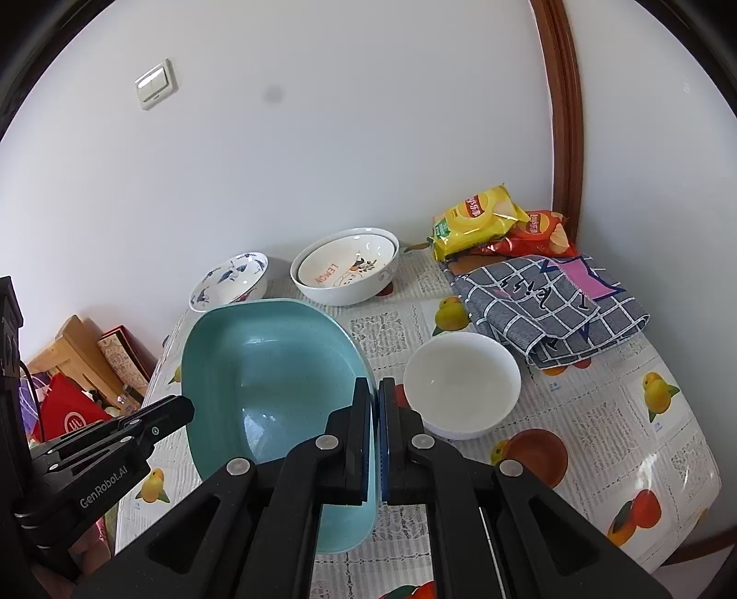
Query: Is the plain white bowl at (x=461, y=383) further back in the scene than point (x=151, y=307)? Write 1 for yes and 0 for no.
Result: 0
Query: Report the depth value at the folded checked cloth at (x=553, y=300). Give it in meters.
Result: Approx. 0.355 meters.
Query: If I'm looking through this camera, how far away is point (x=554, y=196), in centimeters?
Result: Approx. 54.7 centimeters.
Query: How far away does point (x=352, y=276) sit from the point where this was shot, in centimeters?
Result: Approx. 52.3 centimeters.
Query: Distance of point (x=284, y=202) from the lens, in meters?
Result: Approx. 0.516 meters.
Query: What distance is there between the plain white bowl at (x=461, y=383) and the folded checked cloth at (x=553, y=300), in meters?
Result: Approx. 0.193 meters.
